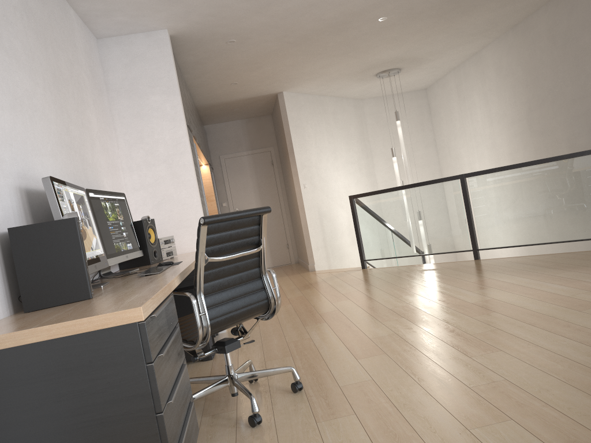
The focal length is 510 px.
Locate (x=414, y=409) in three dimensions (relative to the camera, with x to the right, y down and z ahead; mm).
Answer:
(518, 817, 2225)

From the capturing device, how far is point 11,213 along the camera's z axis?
6.97 feet

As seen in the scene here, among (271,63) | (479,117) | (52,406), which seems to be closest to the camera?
(52,406)

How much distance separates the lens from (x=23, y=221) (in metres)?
2.23

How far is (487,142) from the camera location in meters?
7.57

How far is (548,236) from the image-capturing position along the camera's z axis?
5.41m

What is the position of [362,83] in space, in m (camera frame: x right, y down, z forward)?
(1.04, -2.15, 7.98)

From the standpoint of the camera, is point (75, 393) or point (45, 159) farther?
point (45, 159)

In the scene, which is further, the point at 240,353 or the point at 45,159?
the point at 240,353

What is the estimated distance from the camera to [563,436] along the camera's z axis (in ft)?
5.84

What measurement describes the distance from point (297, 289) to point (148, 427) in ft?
15.3

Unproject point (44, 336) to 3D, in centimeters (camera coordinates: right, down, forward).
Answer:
(-72, 33, 147)

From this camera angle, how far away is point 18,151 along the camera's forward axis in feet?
7.58

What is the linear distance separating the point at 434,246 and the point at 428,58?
278 centimetres

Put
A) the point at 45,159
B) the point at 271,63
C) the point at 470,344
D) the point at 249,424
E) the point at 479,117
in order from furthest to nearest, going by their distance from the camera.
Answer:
1. the point at 479,117
2. the point at 271,63
3. the point at 470,344
4. the point at 45,159
5. the point at 249,424

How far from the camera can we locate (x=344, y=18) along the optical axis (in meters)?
4.99

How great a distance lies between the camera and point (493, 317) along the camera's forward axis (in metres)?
3.41

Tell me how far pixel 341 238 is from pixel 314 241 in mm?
709

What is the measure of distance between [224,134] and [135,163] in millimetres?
4736

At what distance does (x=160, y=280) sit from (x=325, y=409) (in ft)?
3.20

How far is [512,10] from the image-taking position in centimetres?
574

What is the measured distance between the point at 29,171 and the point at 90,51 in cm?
205
